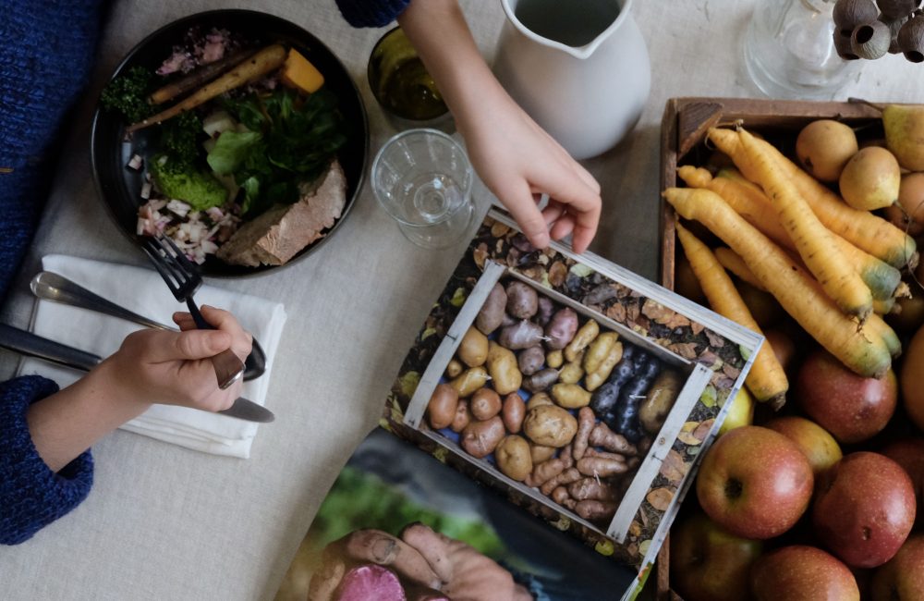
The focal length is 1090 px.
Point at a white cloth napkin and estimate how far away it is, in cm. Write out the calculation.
Location: (160, 310)
Edge pixels: (42, 263), (261, 404)
Apparent size = √((261 - 42)² + (404 - 263)²) = 260 px
True size ≈ 21.4 cm
Distance = focal length · true size / apparent size = 1090 · 21.4 / 260 = 89.7 cm
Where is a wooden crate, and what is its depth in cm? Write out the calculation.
Location: (685, 149)
Edge pixels: (659, 600), (747, 101)
Apparent size = √((747 - 659)² + (600 - 101)²) = 507 px
True size ≈ 36.9 cm
Distance = focal length · true size / apparent size = 1090 · 36.9 / 507 = 79.3 cm
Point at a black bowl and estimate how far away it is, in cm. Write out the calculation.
Location: (151, 57)
Edge pixels: (93, 160), (351, 79)
Apparent size = √((351 - 93)² + (160 - 79)²) = 270 px
True size ≈ 21.8 cm
Distance = focal length · true size / apparent size = 1090 · 21.8 / 270 = 88.0 cm
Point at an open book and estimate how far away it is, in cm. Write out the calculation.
Location: (528, 435)
Edge pixels: (281, 598), (699, 306)
Apparent size = √((699 - 281)² + (598 - 306)²) = 510 px
True size ≈ 38.7 cm
Distance = focal length · true size / apparent size = 1090 · 38.7 / 510 = 82.7 cm
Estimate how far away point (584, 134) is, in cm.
80.9
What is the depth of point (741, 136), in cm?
79.1
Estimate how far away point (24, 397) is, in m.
0.851
